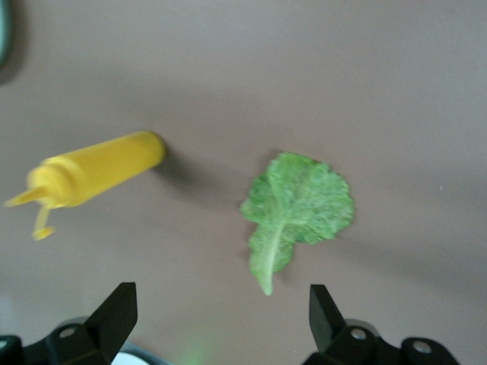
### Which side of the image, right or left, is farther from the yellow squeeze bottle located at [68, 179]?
Right.

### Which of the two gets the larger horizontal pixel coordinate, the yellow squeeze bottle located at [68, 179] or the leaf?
The leaf.

